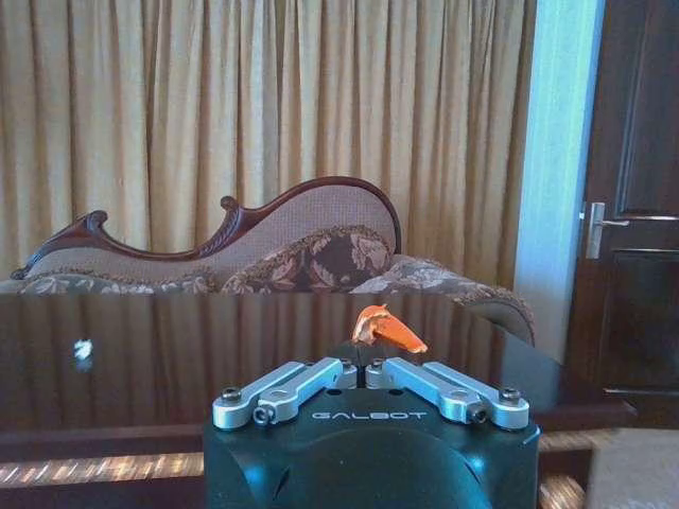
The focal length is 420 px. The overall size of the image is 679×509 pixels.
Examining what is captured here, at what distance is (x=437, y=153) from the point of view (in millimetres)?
2585

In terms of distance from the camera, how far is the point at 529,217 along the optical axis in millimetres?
2163

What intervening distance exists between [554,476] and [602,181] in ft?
5.530

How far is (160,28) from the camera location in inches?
86.63

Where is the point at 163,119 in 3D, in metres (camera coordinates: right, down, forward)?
(-0.950, -0.763, 2.287)

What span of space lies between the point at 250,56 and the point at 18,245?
1.644m

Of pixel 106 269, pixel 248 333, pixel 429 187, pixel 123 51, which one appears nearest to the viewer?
pixel 248 333

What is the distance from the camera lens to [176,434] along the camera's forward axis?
0.330m

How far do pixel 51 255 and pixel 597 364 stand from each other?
242.2 cm

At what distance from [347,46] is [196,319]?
2.248m

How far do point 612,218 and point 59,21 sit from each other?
2.815 meters

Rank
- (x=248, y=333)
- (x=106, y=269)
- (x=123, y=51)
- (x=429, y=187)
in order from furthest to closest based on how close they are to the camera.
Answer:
(x=429, y=187) > (x=123, y=51) > (x=106, y=269) > (x=248, y=333)

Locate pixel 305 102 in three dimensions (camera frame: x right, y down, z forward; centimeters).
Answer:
(-17.5, -89.0, 238.5)

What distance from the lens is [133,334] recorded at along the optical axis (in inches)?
20.43

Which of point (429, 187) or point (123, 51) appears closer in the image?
point (123, 51)

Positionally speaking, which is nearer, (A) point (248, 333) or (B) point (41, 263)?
(A) point (248, 333)

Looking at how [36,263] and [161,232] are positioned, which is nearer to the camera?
[36,263]

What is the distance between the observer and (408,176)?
8.308 ft

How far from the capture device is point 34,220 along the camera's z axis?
2.240 m

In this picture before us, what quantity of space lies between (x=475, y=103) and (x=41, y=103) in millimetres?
2454

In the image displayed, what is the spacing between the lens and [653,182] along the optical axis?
170.4 cm

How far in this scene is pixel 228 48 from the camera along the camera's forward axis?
2263mm

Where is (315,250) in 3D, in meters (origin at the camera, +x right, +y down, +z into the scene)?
(-0.080, -0.025, 1.691)
